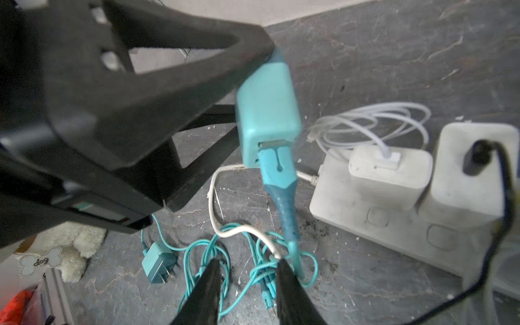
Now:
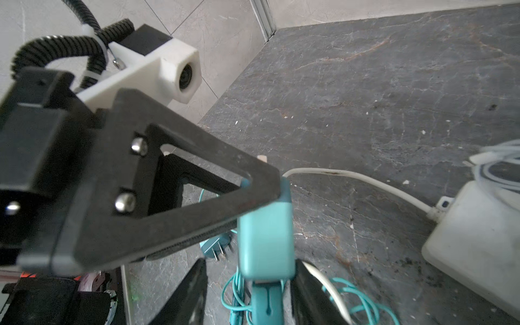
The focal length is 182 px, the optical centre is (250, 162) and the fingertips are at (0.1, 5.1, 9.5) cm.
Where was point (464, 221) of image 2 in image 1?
[327, 181]
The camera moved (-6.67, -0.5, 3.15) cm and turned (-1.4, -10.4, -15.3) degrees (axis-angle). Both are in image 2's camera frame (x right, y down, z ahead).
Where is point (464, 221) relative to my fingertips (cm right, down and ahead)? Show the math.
Match in image 1: (327, 181)
Lens distortion: small
Corrected for the turn = (327, 181) rotated by (1.4, 10.4, 15.3) degrees = (361, 204)
Disparity in x = 361 - 464 = -103 px
Pixels from centre = 361 - 250 = 111 px
Depth = (focal length · move right - pixels from centre · move ahead) / disparity = (182 · (-6.67) - 111 · 3.15) / (-103) = (-1213.94 - 349.65) / (-103) = -1563.59 / (-103) = 15.2 cm
Right of the camera ≈ 17.9 cm
Down from the camera ≈ 4.5 cm
Offset = (right, down, depth) - fingertips = (17.9, 4.5, 15.2) - (0.1, 5.1, 9.5) = (17.8, -0.6, 5.7) cm
Would closing now pinch that exact spot? no
